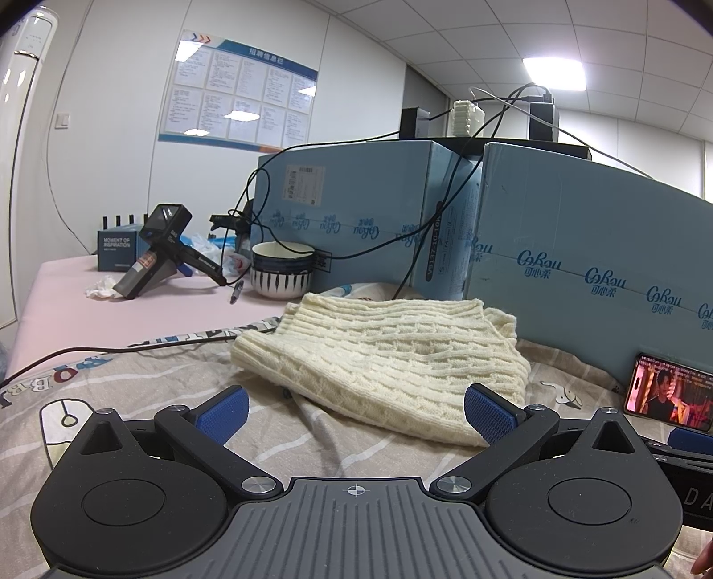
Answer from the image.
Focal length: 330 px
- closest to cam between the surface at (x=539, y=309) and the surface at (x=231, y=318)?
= surface at (x=539, y=309)
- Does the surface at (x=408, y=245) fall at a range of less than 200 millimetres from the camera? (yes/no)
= No
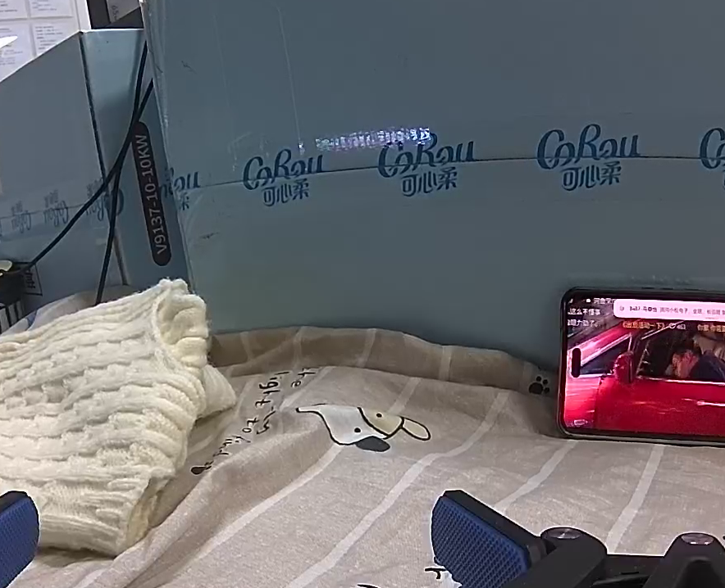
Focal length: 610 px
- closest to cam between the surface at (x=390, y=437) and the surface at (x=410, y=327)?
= surface at (x=390, y=437)
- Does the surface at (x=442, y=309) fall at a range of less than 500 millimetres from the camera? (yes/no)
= Yes
